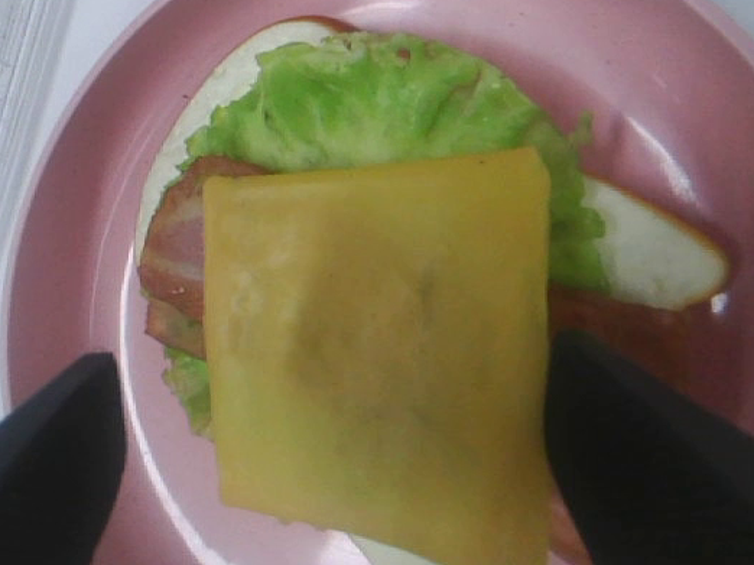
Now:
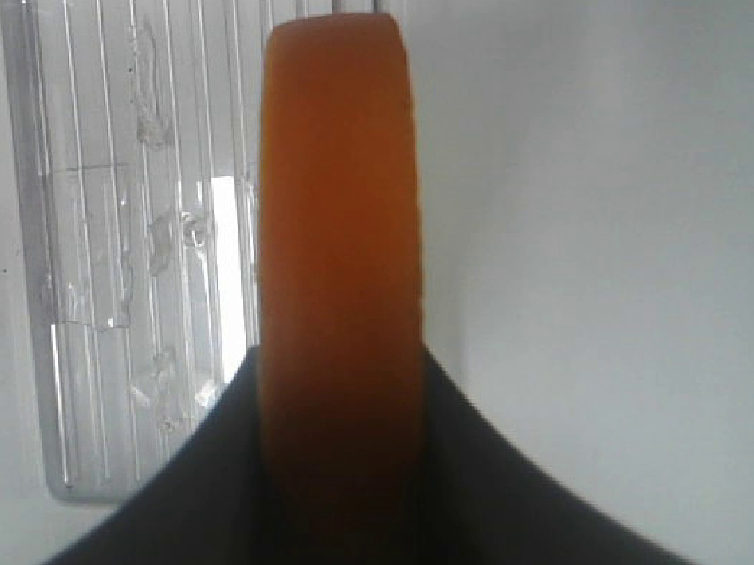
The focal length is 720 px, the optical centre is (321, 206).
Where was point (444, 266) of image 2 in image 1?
out of view
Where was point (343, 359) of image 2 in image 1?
moved
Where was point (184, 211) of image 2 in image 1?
out of view
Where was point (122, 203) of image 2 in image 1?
out of view
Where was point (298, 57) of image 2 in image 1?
moved
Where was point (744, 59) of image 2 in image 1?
out of view
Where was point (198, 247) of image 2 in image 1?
out of view
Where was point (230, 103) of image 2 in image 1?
out of view
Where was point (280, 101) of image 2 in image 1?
moved
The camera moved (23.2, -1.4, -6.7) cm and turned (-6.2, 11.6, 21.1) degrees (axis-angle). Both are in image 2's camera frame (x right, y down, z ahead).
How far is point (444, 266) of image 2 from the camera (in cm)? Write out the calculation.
Match in image 1: out of view, so can't triangulate
Depth by eye ≈ 21.9 cm
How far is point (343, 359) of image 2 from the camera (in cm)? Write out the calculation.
Match in image 1: it moved, so can't triangulate
Depth by eye ≈ 8.4 cm
